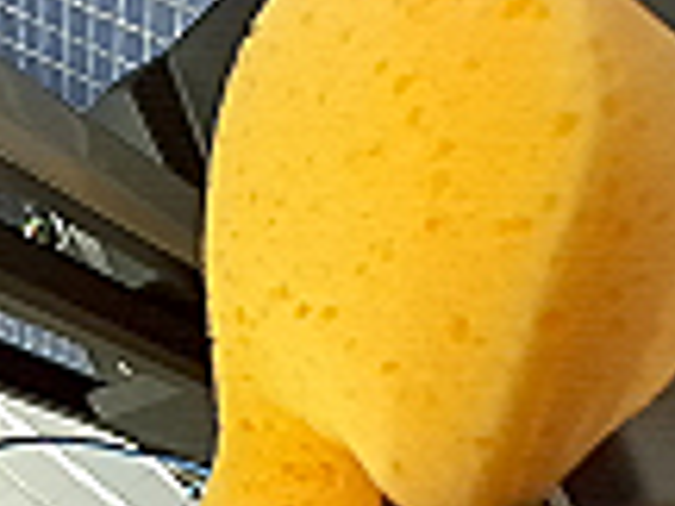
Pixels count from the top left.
point (21, 178) depth from viewpoint	19 centimetres
point (21, 490) depth from viewpoint	101 centimetres
point (90, 90) depth from viewpoint	84 centimetres
point (65, 377) depth from viewpoint	26 centimetres
